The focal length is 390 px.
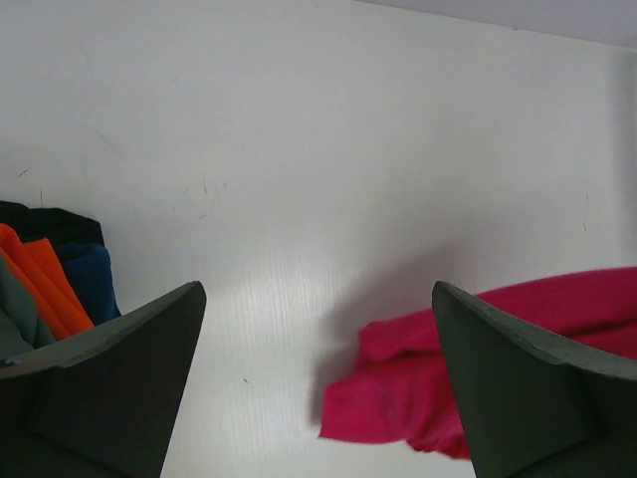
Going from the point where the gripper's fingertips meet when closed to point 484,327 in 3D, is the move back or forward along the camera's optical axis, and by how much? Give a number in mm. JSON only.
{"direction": "back", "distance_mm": 47}

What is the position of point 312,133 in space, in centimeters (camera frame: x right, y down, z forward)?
(-1.0, -12.6, 44.3)

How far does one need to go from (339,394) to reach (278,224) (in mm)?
191

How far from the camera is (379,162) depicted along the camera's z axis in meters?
0.469

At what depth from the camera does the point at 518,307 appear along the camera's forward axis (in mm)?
357

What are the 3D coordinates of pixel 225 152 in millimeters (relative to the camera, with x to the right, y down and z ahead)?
(-101, -97, 411)

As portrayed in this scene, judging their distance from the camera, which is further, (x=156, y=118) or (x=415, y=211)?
(x=415, y=211)

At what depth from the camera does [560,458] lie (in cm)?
7.2

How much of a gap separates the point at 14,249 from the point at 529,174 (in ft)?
1.919

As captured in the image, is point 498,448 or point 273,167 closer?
point 498,448

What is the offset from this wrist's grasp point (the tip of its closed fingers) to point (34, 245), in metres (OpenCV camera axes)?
(-0.207, -0.017, 0.132)

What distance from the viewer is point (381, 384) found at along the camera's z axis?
0.404 m

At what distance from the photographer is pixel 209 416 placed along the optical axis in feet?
1.306

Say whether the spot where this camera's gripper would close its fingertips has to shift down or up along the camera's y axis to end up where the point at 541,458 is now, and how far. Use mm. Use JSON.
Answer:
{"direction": "down", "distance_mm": 25}

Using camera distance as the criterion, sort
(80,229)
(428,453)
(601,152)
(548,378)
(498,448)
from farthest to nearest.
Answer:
(601,152)
(428,453)
(80,229)
(498,448)
(548,378)

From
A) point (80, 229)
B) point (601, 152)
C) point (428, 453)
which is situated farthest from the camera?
point (601, 152)

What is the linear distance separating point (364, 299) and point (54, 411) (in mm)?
402

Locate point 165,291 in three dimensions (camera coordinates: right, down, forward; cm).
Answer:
(-15.5, 4.6, 38.8)

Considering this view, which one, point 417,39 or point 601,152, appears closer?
point 417,39

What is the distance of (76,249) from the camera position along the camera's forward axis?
12.40 inches

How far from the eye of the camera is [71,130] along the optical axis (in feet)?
1.199

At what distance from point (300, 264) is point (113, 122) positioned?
0.234 m

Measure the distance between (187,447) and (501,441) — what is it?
38.0cm

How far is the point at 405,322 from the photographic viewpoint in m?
0.419

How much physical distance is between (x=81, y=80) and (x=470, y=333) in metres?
0.417

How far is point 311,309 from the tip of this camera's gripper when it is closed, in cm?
29.1

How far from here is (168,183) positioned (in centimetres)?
39.2
